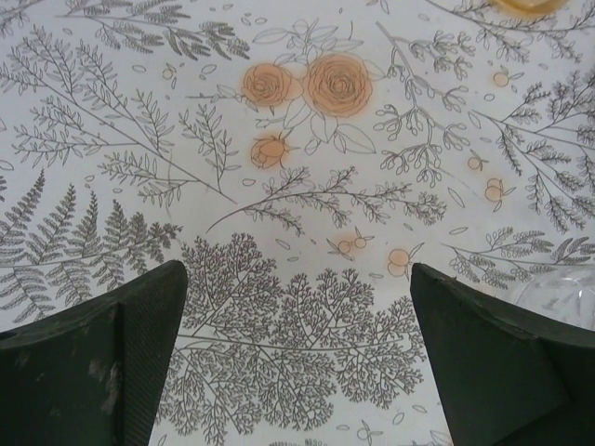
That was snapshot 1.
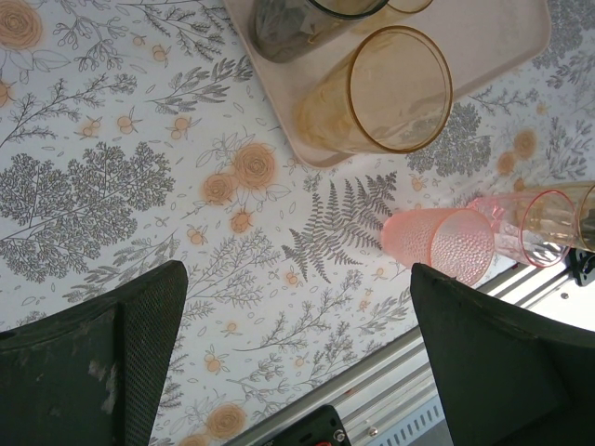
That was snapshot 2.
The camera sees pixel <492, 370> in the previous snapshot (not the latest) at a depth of 85 millimetres.
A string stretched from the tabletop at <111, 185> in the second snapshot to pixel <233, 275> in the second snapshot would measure 139 millimetres.
